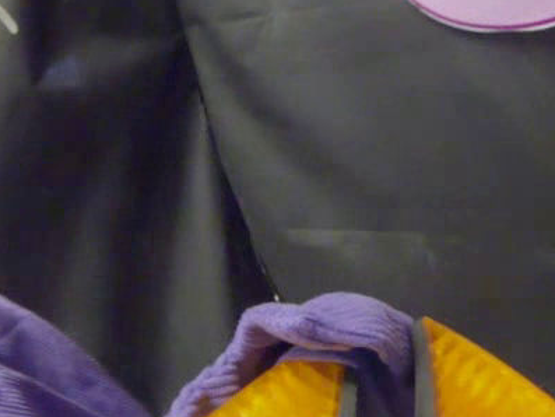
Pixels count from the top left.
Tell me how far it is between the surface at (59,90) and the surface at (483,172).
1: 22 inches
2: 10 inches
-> 1
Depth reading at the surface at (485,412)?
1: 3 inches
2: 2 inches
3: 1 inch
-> 1
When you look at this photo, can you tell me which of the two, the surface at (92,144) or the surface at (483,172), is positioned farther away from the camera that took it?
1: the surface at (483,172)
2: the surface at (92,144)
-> 2
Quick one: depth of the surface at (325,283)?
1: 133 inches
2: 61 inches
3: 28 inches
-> 3
